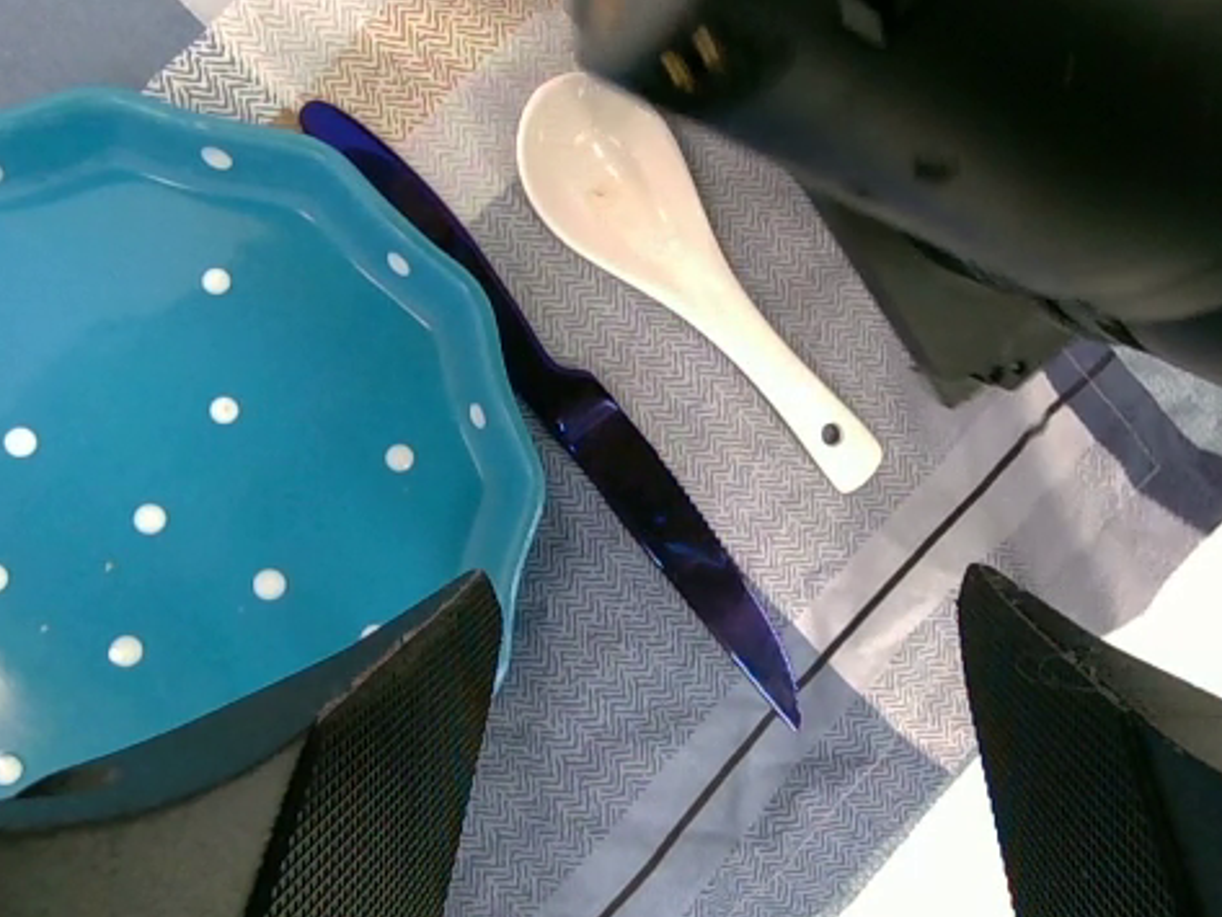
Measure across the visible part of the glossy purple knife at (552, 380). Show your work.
Actual span ≈ 19.0 cm
Edges: (327, 103), (791, 675)
Span in pixels = √((791 - 327)² + (675 - 103)²) = 737 px
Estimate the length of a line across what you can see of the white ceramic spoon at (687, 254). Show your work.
Actual span ≈ 13.0 cm
Edges: (532, 99), (879, 446)
Span in pixels = √((879 - 532)² + (446 - 99)²) = 491 px
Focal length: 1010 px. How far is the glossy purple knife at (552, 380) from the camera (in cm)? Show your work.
Depth = focal length × actual span / span in pixels = 1010 × 19.0 / 737 = 26.0 cm
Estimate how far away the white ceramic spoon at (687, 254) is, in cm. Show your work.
Depth = focal length × actual span / span in pixels = 1010 × 13.0 / 491 = 26.7 cm
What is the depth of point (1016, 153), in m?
0.077
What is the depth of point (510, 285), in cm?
26.4
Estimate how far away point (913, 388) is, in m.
0.281
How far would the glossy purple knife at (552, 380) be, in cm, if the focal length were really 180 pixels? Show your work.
Depth = focal length × actual span / span in pixels = 180 × 19.0 / 737 = 4.6 cm
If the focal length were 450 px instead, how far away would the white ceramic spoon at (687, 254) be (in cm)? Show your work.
Depth = focal length × actual span / span in pixels = 450 × 13.0 / 491 = 11.9 cm
